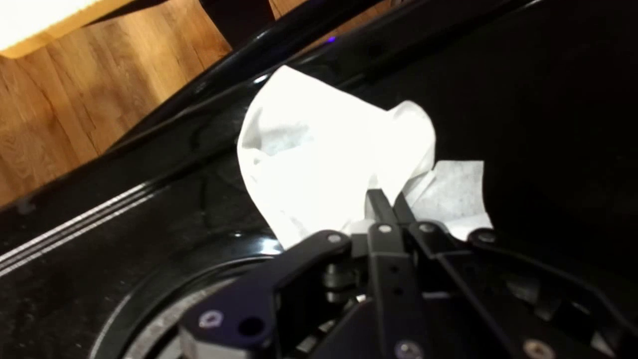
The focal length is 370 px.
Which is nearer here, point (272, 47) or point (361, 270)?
point (361, 270)

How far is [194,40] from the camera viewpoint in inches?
44.39

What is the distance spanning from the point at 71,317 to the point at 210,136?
0.110 meters

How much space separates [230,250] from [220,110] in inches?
2.66

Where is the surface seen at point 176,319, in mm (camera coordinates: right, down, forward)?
(-64, 62, 162)

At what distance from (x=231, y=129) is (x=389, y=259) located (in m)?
0.109

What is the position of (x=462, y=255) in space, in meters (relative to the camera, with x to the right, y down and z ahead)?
(0.040, 0.021, 0.104)

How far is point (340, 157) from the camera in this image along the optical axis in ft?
0.568

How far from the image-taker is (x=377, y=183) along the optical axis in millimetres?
168

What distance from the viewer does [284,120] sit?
17.7cm

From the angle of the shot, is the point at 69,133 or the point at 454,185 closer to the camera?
the point at 454,185

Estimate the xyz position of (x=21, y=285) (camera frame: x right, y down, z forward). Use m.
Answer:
(-0.147, 0.051, 0.179)

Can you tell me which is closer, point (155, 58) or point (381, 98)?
point (381, 98)

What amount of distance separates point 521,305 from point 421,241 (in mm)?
43

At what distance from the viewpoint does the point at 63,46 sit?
1.155m

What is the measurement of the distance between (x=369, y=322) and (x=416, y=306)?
0.45 inches

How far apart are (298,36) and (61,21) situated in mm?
202

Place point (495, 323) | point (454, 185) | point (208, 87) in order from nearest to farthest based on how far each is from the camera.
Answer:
point (495, 323)
point (454, 185)
point (208, 87)

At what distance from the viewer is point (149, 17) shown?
44.90 inches

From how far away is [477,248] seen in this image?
11.7cm

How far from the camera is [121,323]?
17.1cm

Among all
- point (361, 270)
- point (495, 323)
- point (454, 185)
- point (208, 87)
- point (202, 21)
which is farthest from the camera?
point (202, 21)

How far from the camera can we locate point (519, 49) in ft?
0.583
